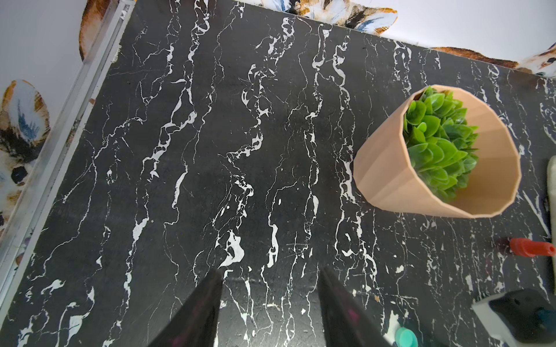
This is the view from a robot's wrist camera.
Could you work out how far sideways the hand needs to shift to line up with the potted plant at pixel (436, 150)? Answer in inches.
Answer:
6.3 right
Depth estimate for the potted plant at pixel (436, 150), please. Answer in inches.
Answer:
7.4
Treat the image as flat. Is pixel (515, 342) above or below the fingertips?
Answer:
below
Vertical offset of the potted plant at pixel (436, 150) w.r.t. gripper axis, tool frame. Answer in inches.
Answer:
0.7 up
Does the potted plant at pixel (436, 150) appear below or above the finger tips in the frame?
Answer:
above
